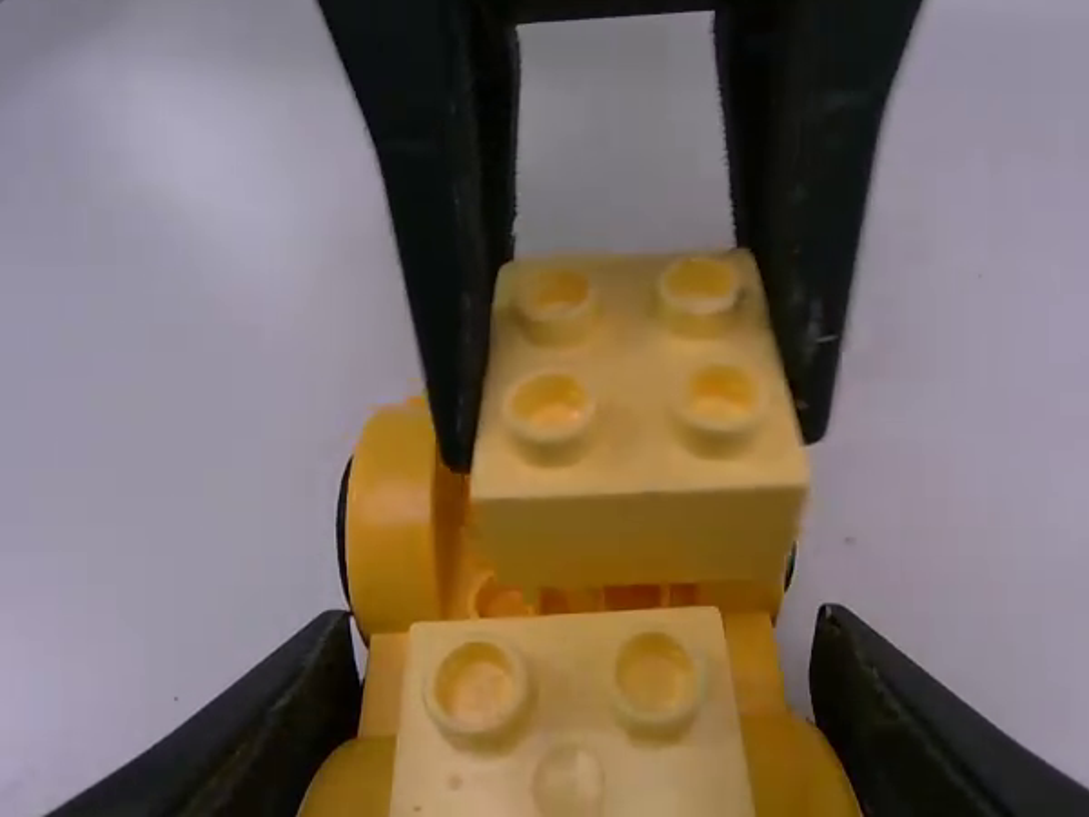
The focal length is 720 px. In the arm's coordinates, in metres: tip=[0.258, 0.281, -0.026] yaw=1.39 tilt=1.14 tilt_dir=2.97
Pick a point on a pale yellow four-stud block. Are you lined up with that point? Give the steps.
Pale yellow four-stud block: pixel (643, 400)
Spot straight below the gripper: (588, 650)
Gap right in the image ≈ 0.007 m
Gap up in the image ≈ 0.013 m
Image right, in the arm's axes = (cos(yaw), sin(yaw)) = (cos(1.39), sin(1.39)) = (0.180, 0.984)
Image up, in the arm's axes = (-sin(yaw), cos(yaw)) = (-0.984, 0.180)
Move = gap right × image right + gap up × image up = 0.007 × (0.180, 0.984) + 0.013 × (-0.984, 0.180) = (-0.012, 0.009) m
New position = tip + move = (0.258, 0.281) + (-0.012, 0.009) = (0.246, 0.290) m
Length of the move = √((-0.012)² + 0.009²) = 0.015 m
Lined up (within 0.02 m)? 0.015 < 0.02, so yes
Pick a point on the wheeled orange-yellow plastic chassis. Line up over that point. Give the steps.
Wheeled orange-yellow plastic chassis: pixel (755, 667)
Spot straight below the gripper: (588, 650)
Gap right in the image ≈ 0.019 m
Gap up in the image ≈ -0.006 m
Image right, in the arm's axes = (cos(yaw), sin(yaw)) = (cos(1.39), sin(1.39)) = (0.180, 0.984)
Image up, in the arm's axes = (-sin(yaw), cos(yaw)) = (-0.984, 0.180)
Move = gap right × image right + gap up × image up = 0.019 × (0.180, 0.984) + (-0.006) × (-0.984, 0.180) = (0.009, 0.018) m
New position = tip + move = (0.258, 0.281) + (0.009, 0.018) = (0.267, 0.299) m
Length of the move = √(0.009² + 0.018²) = 0.02012 m
Lined up before the move (within 0.02 m)? 0.02012 ≥ 0.02, so no
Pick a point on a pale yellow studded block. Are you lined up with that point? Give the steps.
Pale yellow studded block: pixel (570, 727)
Spot straight below the gripper: (588, 650)
Gap right in the image ≈ -0.001 m
Gap up in the image ≈ -0.015 m
Image right, in the arm's axes = (cos(yaw), sin(yaw)) = (cos(1.39), sin(1.39)) = (0.180, 0.984)
Image up, in the arm's axes = (-sin(yaw), cos(yaw)) = (-0.984, 0.180)
Move = gap right × image right + gap up × image up = -0.001 × (0.180, 0.984) + (-0.015) × (-0.984, 0.180) = (0.015, -0.004) m
New position = tip + move = (0.258, 0.281) + (0.015, -0.004) = (0.273, 0.277) m
Length of the move = √(0.015² + (-0.004)²) = 0.016 m
Lined up (within 0.02 m)? 0.016 < 0.02, so yes
